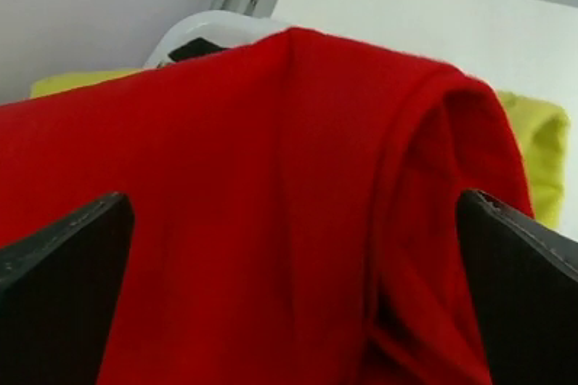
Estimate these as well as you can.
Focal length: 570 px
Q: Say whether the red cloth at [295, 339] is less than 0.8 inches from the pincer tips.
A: Nope
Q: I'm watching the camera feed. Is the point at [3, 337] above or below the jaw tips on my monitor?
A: Below
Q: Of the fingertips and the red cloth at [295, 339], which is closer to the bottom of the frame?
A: The red cloth at [295, 339]
